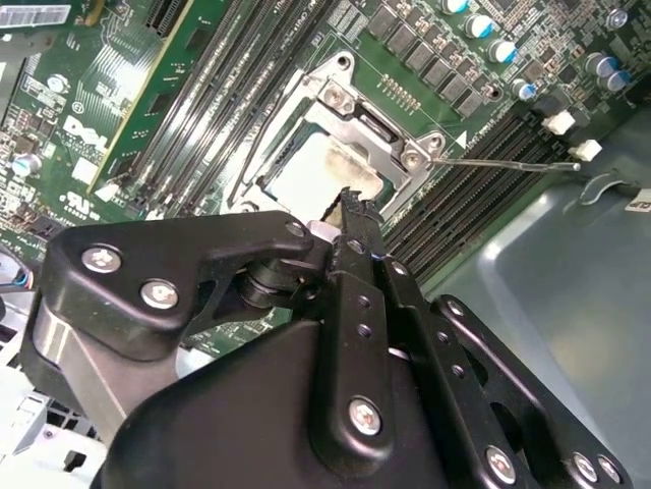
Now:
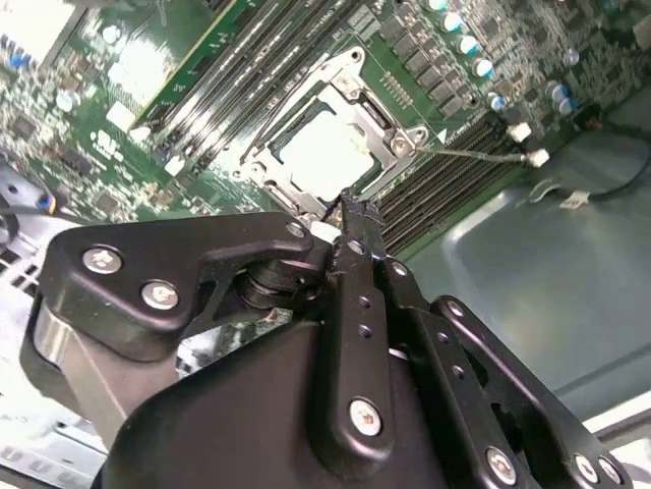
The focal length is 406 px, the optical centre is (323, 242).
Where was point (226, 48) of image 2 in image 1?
[188, 78]
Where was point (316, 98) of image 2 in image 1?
[304, 119]
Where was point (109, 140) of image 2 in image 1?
[80, 200]
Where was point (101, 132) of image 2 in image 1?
[70, 194]
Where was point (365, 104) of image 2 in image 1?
[363, 117]
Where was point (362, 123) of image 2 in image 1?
[363, 140]
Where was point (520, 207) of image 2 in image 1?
[569, 210]
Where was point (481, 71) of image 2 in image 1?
[501, 55]
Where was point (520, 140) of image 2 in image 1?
[561, 132]
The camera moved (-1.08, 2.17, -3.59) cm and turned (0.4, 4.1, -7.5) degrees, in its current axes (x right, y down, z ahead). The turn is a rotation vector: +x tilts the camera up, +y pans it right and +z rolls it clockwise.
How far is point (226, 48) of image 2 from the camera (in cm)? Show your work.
Match in image 1: (188, 78)
Lens distortion: small
With the camera's turn undone = (188, 78) rotated by (-0.4, -4.1, 7.5) degrees = (179, 59)
Shift in x = 179 - 226 = -47 px
Pixels from centre = 179 - 323 = -144 px
Depth = (focal length × move right - pixels from centre × move ahead) / shift = (406 × (-1.08) - (-144) × (-3.59)) / (-47) = (-438.48 - 516.96) / (-47) = -955.44 / (-47) = 20.3 cm
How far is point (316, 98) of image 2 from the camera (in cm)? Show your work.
Match in image 1: (304, 119)
Lens distortion: small
With the camera's turn undone = (304, 119) rotated by (-0.4, -4.1, 7.5) degrees = (291, 118)
Shift in x = 291 - 316 = -25 px
Pixels from centre = 291 - 323 = -32 px
Depth = (focal length × move right - pixels from centre × move ahead) / shift = (406 × (-1.08) - (-32) × (-3.59)) / (-25) = (-438.48 - 114.88) / (-25) = -553.36 / (-25) = 22.1 cm
